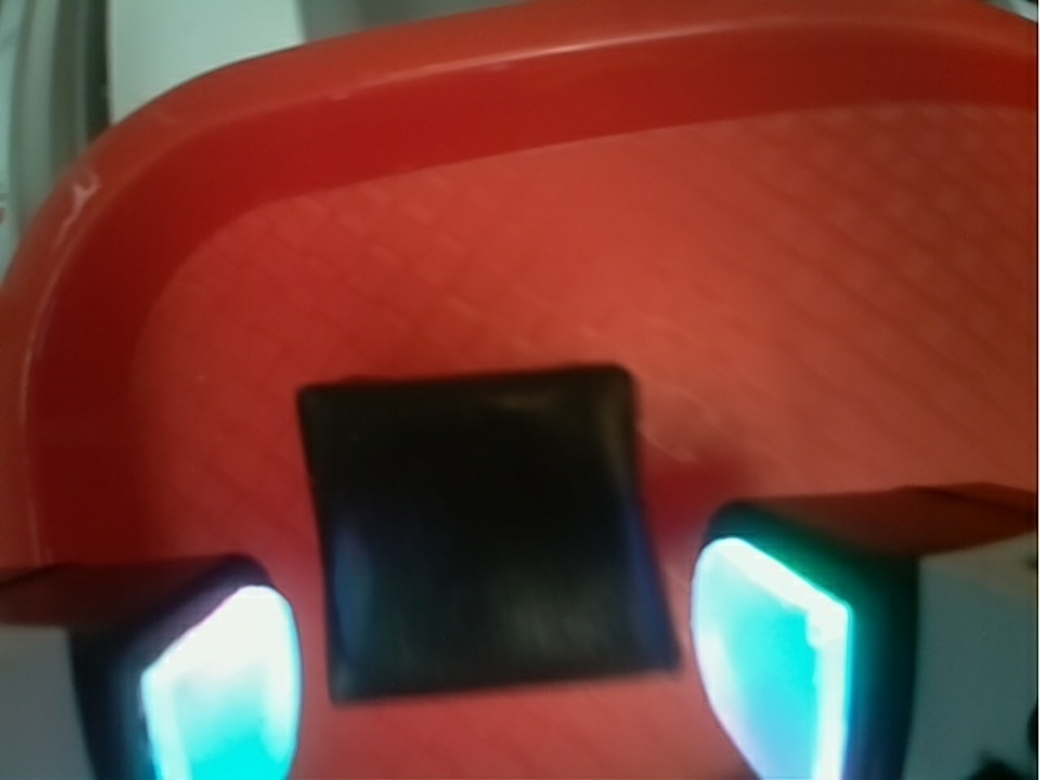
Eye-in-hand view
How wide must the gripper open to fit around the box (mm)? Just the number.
40
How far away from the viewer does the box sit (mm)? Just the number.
66
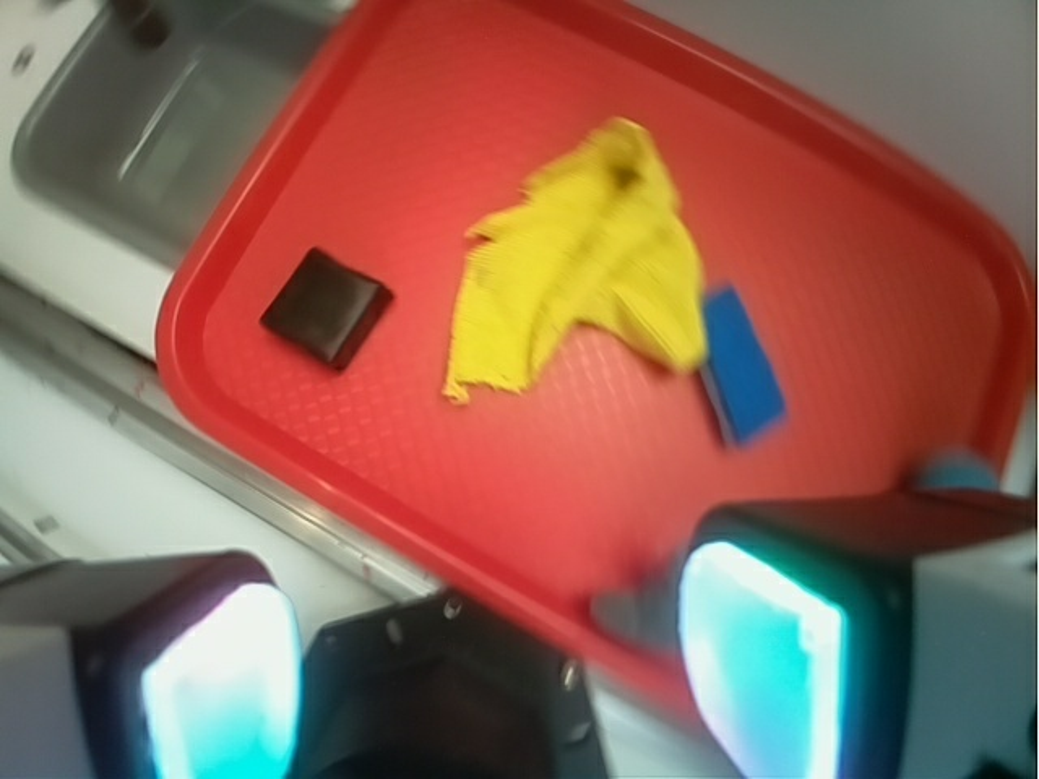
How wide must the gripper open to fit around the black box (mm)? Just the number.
43
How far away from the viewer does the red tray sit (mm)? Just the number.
252
